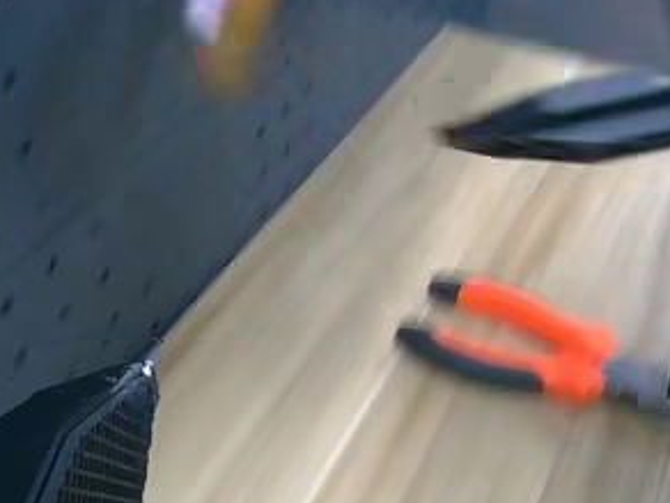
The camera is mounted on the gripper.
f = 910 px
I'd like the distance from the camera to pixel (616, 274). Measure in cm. The depth is 44.3 centimetres.
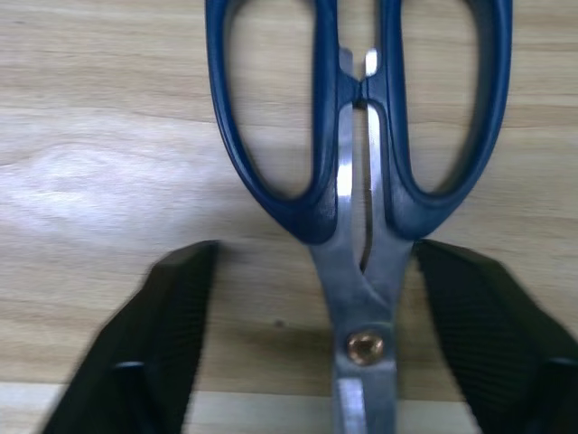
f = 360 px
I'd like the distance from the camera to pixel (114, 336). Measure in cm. The depth is 6.3 centimetres.
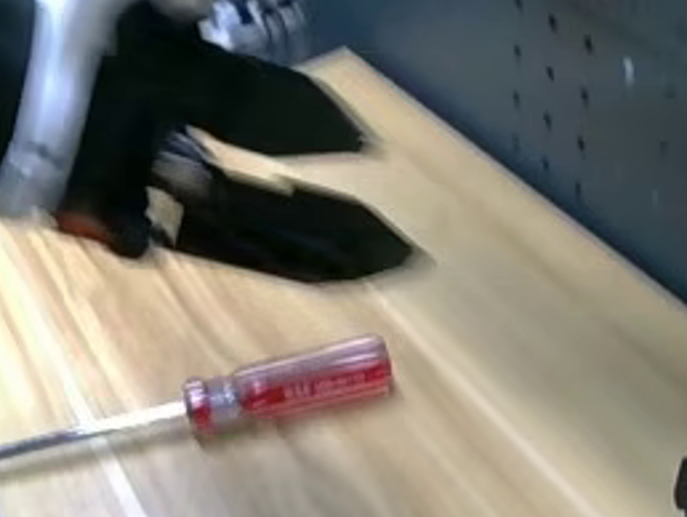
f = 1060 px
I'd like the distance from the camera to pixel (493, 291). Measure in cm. The depth is 46.5 centimetres.
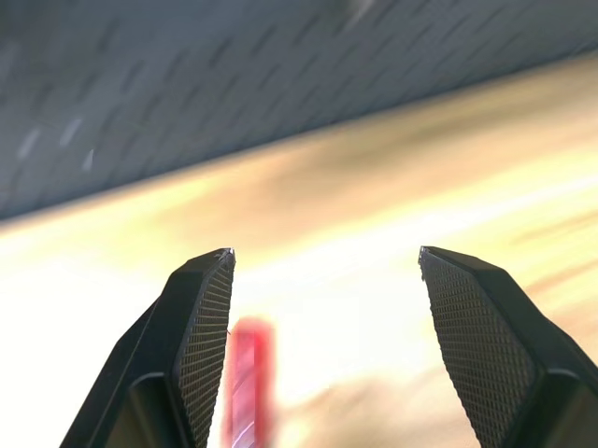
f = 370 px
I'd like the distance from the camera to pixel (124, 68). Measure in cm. The depth is 19.6 centimetres.
